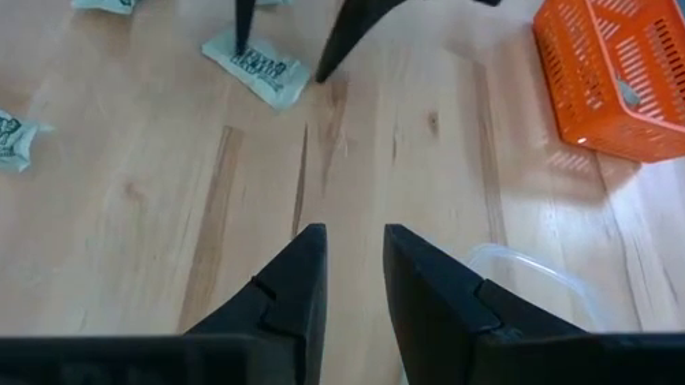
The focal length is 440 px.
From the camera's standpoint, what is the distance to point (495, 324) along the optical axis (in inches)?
2.56

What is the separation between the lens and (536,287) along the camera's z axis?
0.874 ft

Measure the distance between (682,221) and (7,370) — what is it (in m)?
0.422

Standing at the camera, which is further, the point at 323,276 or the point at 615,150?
the point at 615,150

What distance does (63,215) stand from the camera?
0.183 metres

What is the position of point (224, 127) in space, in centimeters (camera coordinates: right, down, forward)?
(-6.1, -3.4, 22.9)

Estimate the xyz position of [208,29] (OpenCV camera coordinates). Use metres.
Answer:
(-0.077, -0.094, 0.249)

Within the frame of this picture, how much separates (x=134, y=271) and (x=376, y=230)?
120 mm

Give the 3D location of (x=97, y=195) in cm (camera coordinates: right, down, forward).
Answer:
(-10.8, 0.2, 19.1)

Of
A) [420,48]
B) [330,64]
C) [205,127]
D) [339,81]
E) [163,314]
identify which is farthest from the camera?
[420,48]

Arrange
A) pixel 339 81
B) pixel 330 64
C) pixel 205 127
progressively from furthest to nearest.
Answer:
pixel 339 81
pixel 330 64
pixel 205 127

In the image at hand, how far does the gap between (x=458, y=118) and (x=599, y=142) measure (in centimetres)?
10.9

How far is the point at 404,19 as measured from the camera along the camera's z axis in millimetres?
319

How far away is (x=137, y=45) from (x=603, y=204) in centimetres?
31.8

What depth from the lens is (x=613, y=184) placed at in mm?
333

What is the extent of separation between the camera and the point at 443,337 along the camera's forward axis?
76 mm

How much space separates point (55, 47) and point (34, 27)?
14 mm

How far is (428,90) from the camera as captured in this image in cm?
29.8

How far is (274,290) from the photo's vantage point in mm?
73

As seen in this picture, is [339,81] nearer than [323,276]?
No

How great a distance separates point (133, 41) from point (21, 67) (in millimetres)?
53

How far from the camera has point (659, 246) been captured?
1.064 ft

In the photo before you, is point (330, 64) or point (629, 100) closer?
point (330, 64)
